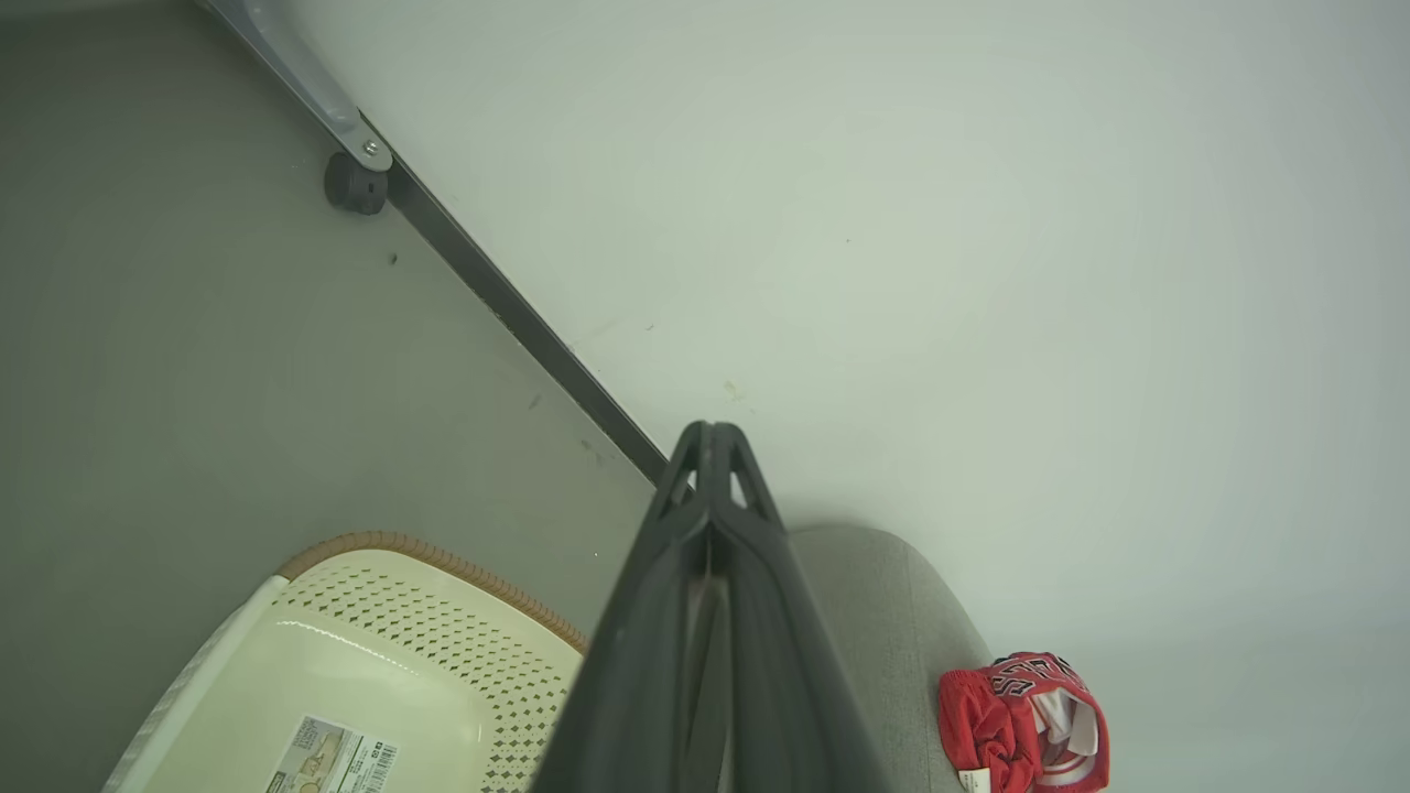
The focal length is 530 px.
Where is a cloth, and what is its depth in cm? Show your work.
Position in the image: (1020, 714)
Opposite edges: (940, 722), (1104, 722)
Span in pixels = 1104 - 940 = 164 px
Physical span ~ 15.4 cm
Distance = focal length * physical span / span in pixels = 530 * 15.4 / 164 = 49.8 cm
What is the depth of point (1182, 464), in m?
0.64
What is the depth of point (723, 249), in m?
0.58
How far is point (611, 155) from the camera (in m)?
0.54
